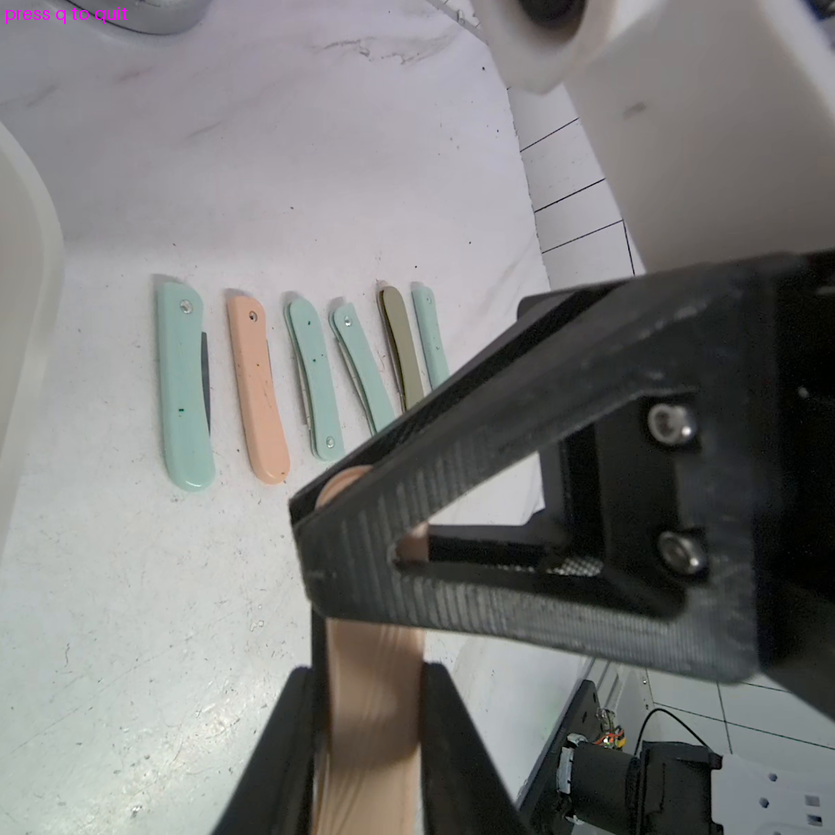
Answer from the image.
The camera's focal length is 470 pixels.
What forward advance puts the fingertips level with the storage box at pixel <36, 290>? Approx. 8.2 cm.
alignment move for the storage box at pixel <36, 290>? I'd say 9.6 cm to the left and 5.6 cm up.
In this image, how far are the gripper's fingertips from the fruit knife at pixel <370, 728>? About 1.2 cm.
